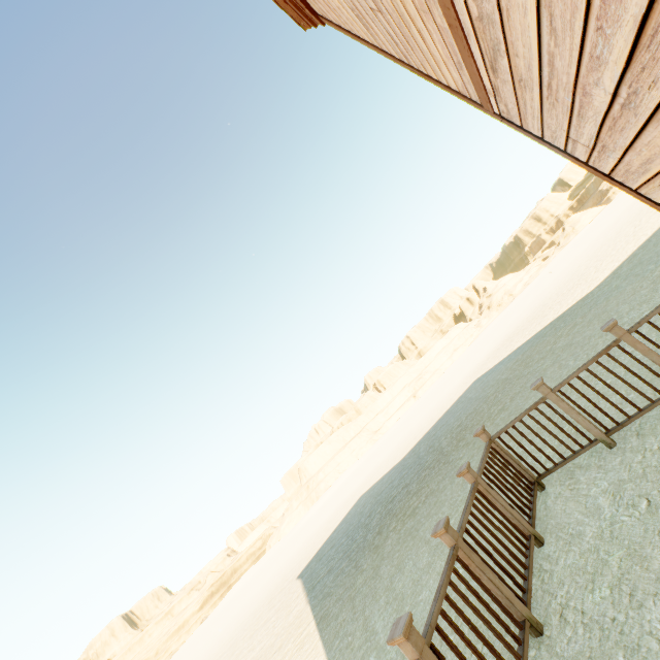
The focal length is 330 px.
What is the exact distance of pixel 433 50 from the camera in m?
3.27

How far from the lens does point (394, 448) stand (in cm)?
2958

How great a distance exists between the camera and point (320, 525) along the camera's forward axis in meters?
28.6

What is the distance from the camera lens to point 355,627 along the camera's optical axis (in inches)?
223

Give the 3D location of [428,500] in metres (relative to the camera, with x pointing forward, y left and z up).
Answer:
(8.11, -2.42, -4.19)

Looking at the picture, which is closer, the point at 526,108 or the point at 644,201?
the point at 526,108

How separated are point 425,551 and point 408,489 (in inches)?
213

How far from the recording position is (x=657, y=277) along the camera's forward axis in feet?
24.1

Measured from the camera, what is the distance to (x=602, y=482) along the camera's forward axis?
11.4 feet

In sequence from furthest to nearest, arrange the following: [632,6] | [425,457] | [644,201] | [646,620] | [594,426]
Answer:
[425,457], [594,426], [644,201], [646,620], [632,6]

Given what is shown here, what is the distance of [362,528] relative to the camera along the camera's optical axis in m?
12.1

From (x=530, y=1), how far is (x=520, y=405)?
8197 mm

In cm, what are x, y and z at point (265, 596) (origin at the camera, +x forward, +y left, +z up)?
(1986, 388, -1604)

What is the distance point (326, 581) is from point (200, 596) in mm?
89388

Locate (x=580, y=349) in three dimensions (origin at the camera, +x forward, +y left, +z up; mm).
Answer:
(7844, -5944, -453)

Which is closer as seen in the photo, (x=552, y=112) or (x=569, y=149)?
(x=552, y=112)

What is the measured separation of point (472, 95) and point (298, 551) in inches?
1187

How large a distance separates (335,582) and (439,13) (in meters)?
11.5

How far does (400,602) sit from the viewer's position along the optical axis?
5.04 m

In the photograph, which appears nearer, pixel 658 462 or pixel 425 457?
pixel 658 462

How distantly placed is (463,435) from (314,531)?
23655 millimetres

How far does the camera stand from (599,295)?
10.7 metres

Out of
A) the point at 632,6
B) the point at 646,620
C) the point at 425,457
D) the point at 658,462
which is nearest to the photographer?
the point at 632,6
